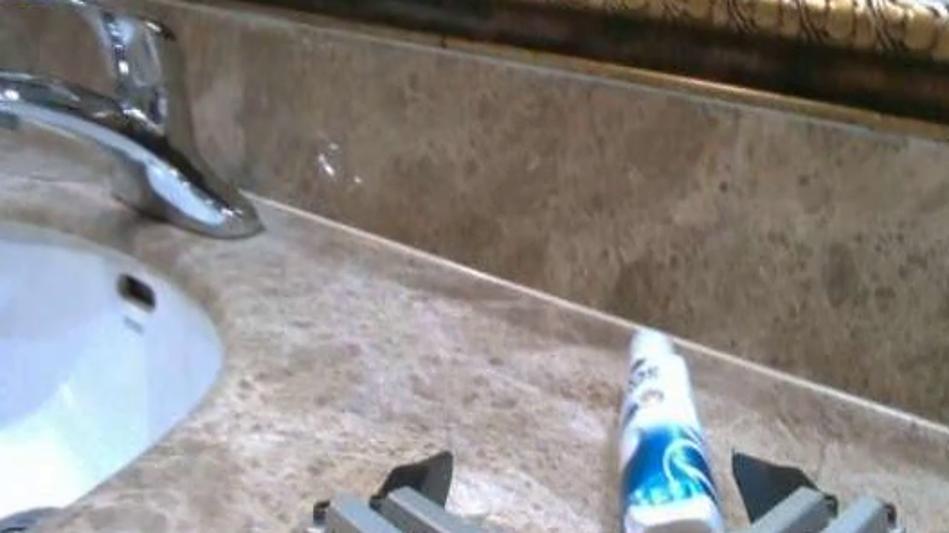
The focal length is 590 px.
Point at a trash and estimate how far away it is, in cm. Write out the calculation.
Position in the image: (663, 440)
Opposite edges: (619, 434), (701, 431)
Span in the image = sqrt((701 - 619)^2 + (434 - 431)^2) = 82 px
Actual span: about 3.4 cm
Distance from the camera = focal length * actual span / span in the image = 590 * 3.4 / 82 = 24.5 cm
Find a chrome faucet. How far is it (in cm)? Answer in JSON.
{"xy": [108, 134], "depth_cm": 42.1}
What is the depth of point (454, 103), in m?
0.435
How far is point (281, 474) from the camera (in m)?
0.248
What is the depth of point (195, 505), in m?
0.228
